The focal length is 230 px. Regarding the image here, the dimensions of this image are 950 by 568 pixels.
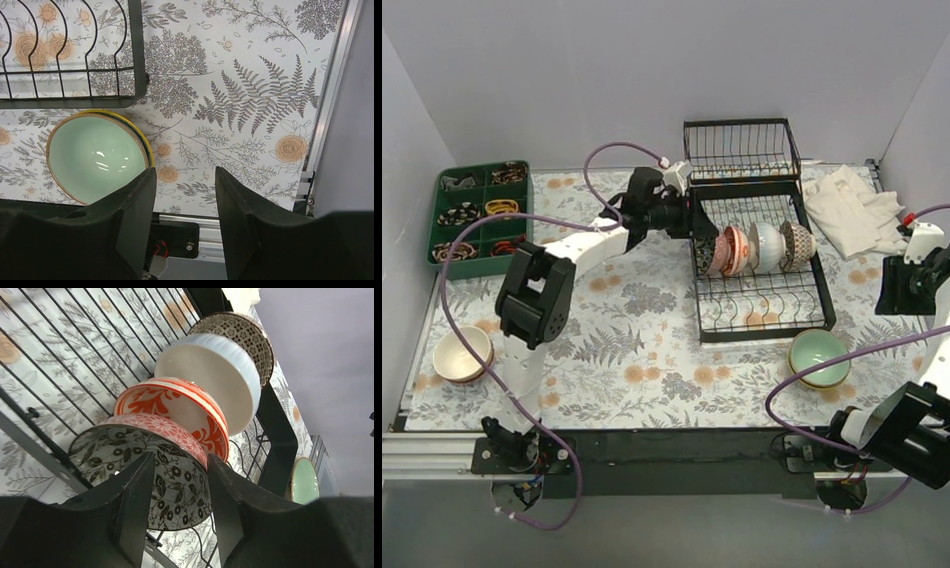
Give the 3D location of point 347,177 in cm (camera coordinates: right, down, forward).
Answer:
(20.9, 4.6, 29.6)

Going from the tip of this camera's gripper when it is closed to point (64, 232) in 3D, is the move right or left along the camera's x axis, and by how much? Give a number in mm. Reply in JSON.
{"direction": "left", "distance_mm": 22}

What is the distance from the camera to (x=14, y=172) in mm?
363

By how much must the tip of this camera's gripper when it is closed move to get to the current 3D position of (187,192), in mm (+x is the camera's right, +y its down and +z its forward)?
(1, 56, 199)

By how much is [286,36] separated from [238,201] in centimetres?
24.4

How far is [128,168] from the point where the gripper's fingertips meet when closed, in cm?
15.9

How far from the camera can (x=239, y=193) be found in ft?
0.32

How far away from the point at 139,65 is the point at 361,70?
26.1 cm

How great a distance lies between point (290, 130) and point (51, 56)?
0.33 m

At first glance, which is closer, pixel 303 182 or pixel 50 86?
pixel 50 86

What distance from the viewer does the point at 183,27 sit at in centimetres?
26.7

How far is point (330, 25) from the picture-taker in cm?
25.3

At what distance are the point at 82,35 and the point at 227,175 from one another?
0.26m

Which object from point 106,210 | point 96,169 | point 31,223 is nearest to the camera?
point 31,223

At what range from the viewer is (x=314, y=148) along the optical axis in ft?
1.07

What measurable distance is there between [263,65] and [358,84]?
0.393 feet

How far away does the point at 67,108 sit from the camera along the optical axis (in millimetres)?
242

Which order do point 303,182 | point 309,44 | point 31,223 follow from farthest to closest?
point 303,182 > point 309,44 > point 31,223

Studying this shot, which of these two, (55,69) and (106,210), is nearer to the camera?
(106,210)

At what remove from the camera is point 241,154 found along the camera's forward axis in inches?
12.54

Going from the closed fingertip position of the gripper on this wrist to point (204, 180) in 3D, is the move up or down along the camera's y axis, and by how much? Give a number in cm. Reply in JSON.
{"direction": "down", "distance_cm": 3.7}

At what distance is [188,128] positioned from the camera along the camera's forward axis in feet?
1.02

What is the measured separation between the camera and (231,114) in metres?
0.30

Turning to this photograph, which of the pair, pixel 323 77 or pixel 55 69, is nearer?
pixel 323 77

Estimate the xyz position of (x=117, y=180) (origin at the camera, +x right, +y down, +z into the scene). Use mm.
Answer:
(-90, 49, 295)

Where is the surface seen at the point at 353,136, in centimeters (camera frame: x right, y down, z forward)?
(20.9, -0.8, 28.6)

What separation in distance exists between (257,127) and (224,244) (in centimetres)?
21.5
